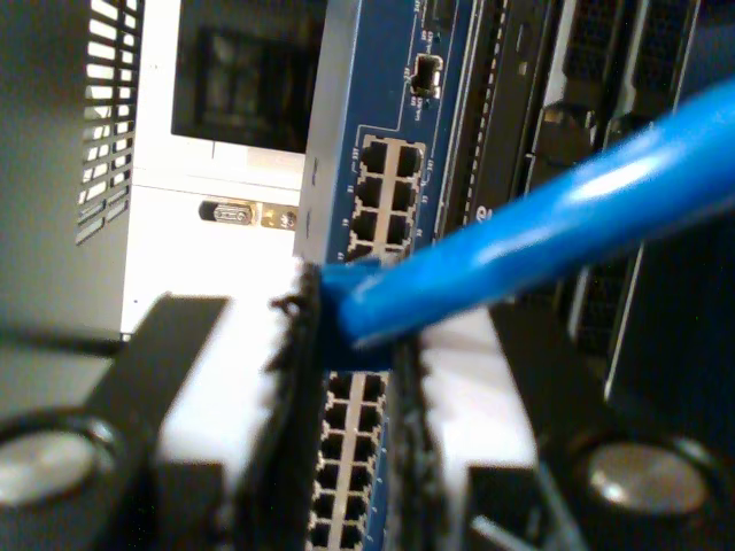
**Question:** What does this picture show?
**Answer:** A gripper with black and white fingers holds the end of a blue cable in front of a blue network switch with rows of ports, with other rack equipment beside it.

**Question:** From this vantage point, how far off is the spot at pixel column 188, row 44? No need to be exact. Answer in a sentence.
**Answer:** The spot at pixel column 188, row 44 sits about 2.6 m away.

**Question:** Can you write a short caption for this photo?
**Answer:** A gripper holding a blue cable up to a network switch.

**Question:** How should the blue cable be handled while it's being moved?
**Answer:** Hold it gently by its connector end and avoid bending the cable sharply or yanking it.

